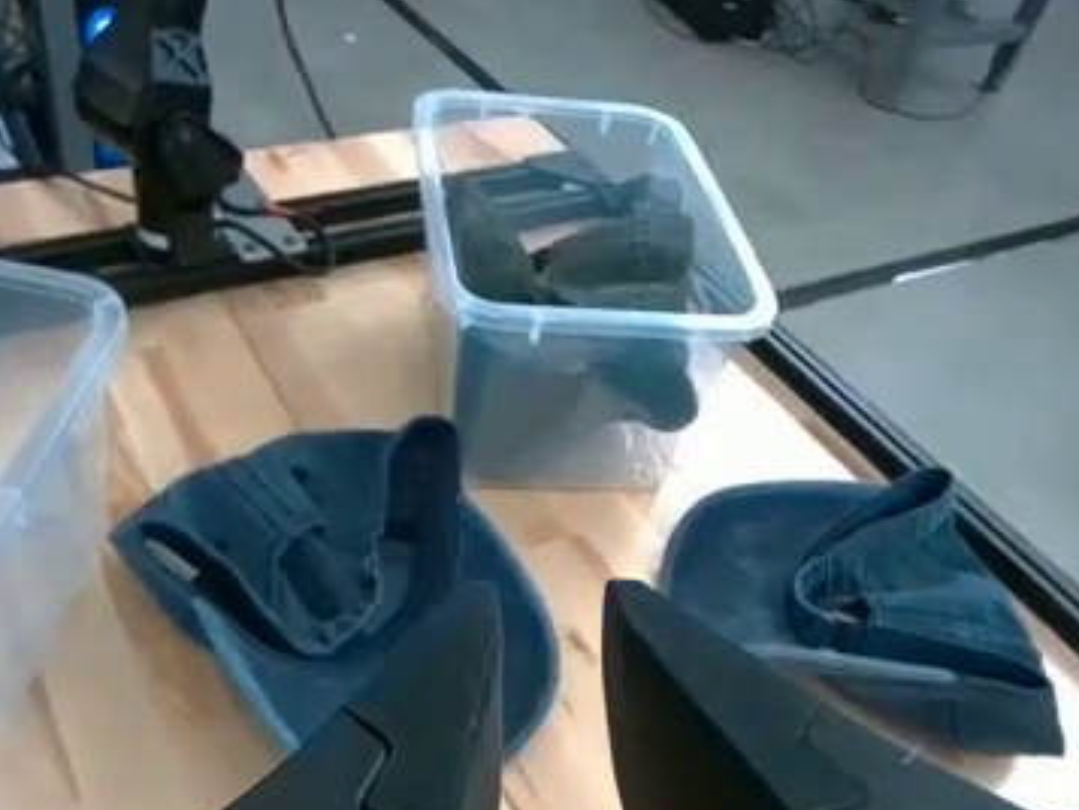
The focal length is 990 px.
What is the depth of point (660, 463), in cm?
61.6
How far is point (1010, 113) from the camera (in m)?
3.357
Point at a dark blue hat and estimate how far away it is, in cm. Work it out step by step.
Position in the image: (826, 572)
Edges: (718, 493), (1040, 660)
Size in the image = √((1040 − 718)² + (660 − 493)²) = 363 px
True size ≈ 19.9 cm
Distance from the camera = focal length × true size ÷ size in the image = 990 × 19.9 ÷ 363 = 54.3 cm
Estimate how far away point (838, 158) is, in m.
2.936
